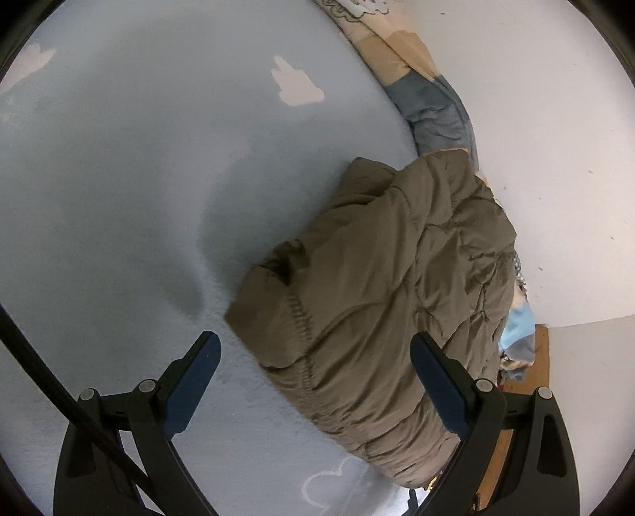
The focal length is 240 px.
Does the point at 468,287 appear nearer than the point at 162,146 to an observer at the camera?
No

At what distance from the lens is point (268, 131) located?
0.170 meters

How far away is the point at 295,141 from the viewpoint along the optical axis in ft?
0.626

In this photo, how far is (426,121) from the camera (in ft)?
1.293

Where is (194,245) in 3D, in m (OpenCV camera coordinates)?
(-0.067, -0.011, 0.123)

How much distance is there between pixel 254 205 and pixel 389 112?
0.377 meters

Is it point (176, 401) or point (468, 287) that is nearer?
point (176, 401)

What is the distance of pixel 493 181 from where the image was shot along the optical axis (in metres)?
0.719

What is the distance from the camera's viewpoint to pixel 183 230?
4.70 inches

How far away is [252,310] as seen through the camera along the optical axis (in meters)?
0.102

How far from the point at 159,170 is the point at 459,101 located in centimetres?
52.9

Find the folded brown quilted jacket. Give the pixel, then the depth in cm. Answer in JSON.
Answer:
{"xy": [381, 286], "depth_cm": 12.0}

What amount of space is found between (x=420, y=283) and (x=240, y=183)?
137 mm

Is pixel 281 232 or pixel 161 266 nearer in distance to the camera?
pixel 161 266

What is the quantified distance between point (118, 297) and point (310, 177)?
169 mm

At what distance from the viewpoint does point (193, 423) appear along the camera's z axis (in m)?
0.106

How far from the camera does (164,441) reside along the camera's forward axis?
41mm

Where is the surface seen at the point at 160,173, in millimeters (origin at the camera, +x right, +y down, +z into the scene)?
(-87, -52, 110)

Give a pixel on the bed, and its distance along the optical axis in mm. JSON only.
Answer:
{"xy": [119, 179], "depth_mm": 92}
